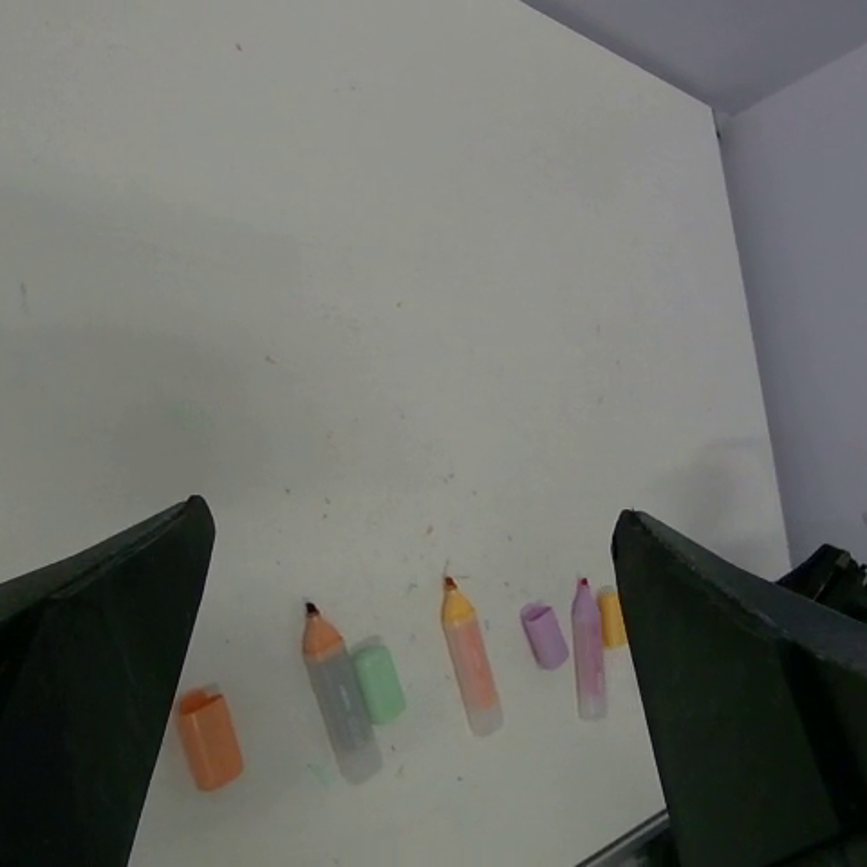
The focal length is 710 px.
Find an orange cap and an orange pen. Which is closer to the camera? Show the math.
Orange cap: pixel (208, 732), depth ≈ 33.6 cm
Orange pen: pixel (461, 618), depth ≈ 45.2 cm
Depths: 33.6 < 45.2
Closer to the camera: orange cap
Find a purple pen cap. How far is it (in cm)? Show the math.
Pixel: (540, 622)
Opposite edges: (533, 604), (557, 667)
Apparent size = √((557 − 533)² + (667 − 604)²) = 67 px
Actual size ≈ 4.6 cm
Depth = focal length × actual size ÷ apparent size = 710 × 4.6 ÷ 67 = 48.7 cm
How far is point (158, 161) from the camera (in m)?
0.380
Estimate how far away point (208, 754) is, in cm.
33.4
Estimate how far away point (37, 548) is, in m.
0.316
